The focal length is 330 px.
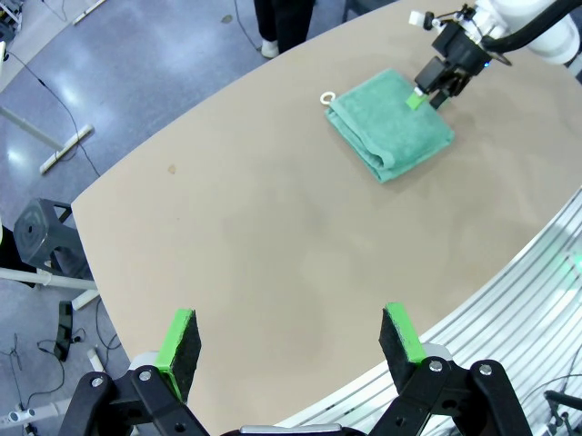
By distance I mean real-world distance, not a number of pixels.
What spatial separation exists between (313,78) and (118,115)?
1.64 m

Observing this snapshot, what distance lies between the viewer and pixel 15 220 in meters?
1.72

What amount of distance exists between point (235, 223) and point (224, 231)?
23 mm

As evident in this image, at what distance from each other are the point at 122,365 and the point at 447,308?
1.56 meters

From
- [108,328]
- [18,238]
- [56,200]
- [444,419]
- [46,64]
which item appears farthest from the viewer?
[46,64]

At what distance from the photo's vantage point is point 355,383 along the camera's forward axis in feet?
1.96

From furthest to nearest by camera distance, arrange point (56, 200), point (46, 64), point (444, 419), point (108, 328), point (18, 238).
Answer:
point (46, 64) > point (56, 200) > point (108, 328) > point (18, 238) > point (444, 419)

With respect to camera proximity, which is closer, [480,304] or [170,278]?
[170,278]

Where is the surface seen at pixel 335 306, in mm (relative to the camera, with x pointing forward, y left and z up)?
(512, -72, -132)

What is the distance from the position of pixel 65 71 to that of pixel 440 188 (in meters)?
2.77

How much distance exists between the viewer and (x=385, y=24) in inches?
25.01

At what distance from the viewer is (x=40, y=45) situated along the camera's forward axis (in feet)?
7.13

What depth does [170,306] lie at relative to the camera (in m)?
0.55

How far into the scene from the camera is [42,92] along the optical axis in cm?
198.8

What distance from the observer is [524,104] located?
21.55 inches

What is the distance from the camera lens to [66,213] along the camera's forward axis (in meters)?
1.53

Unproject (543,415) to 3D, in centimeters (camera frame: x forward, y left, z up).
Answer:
(50.5, -59.3, -44.9)

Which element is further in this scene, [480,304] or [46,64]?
[46,64]

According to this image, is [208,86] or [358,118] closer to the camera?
[358,118]

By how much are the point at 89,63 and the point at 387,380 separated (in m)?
2.68

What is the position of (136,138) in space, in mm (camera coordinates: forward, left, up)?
(1707, 876, 488)

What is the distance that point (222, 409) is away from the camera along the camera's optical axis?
49.1cm

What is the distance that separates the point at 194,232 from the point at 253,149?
0.615ft
